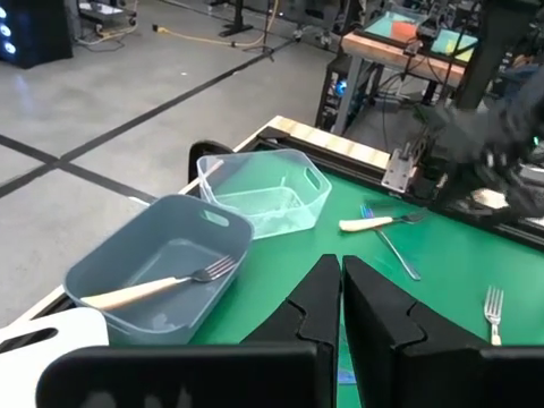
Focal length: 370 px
Input: Find the distance between the point at (45, 49) and the camera. In metres, please. Format: JSON
Output: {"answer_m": 2.982}
Input: Estimate the camera's range to the point at (519, 120). In metres, please. Format: JSON
Output: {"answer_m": 0.361}
Input: what depth is the point at (183, 161) at
In metres, please. Format: JSON
Output: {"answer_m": 2.253}
Input: Compared with the point at (458, 308), is the point at (57, 332) closer to the camera? Format: JSON
Output: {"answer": true}
Input: What's the distance to the point at (461, 234) from the camera position in metres? Format: JSON
Output: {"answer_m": 0.680}
Input: What distance is the point at (288, 231) from the camera at in metres? Format: JSON
Output: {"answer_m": 0.623}
